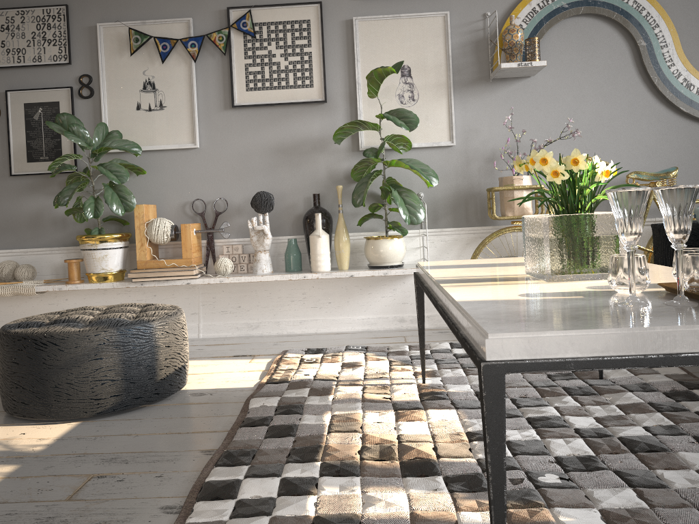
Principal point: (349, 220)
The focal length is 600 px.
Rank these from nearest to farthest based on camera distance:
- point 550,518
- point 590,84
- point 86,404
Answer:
point 550,518
point 86,404
point 590,84

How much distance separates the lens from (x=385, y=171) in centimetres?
367

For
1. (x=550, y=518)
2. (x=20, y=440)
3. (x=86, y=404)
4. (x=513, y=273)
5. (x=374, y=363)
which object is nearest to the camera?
(x=550, y=518)

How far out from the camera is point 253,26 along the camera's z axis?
3645 millimetres

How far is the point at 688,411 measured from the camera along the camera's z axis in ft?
6.41

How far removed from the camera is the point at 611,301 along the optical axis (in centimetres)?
123

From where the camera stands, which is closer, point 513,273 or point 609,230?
point 609,230

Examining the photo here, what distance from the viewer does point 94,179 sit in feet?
11.4

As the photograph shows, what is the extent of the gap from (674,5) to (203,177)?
301 cm

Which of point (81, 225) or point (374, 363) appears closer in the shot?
point (374, 363)

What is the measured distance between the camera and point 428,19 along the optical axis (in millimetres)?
3626

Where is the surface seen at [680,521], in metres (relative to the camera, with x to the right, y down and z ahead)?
(0.71, 0.65, 1.29)

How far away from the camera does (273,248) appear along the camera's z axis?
3.69 metres

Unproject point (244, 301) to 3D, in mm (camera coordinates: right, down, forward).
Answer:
(-647, 494, 3705)

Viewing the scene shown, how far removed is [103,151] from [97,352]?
5.06 ft

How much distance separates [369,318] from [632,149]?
1.87 m

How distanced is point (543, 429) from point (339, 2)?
9.02 ft

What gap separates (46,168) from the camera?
3.71m

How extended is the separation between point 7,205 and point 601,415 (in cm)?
352

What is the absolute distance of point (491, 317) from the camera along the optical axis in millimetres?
1112

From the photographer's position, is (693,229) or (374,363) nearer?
(374,363)

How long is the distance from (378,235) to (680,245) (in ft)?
8.38

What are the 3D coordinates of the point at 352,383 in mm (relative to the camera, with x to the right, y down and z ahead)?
(13, 661, 2458)
